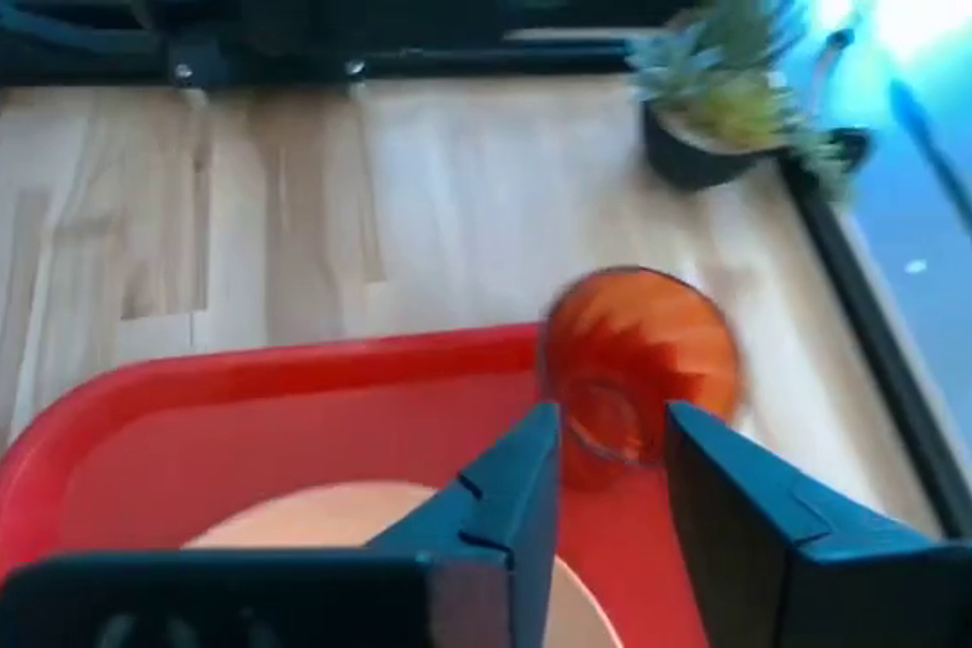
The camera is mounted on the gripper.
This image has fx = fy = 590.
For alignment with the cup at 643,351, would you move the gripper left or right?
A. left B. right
B. right
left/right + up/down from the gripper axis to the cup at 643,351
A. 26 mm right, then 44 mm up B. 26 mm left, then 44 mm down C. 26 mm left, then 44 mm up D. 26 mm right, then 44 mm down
D. 26 mm right, then 44 mm down
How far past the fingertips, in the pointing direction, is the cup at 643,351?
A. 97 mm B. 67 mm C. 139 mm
C. 139 mm
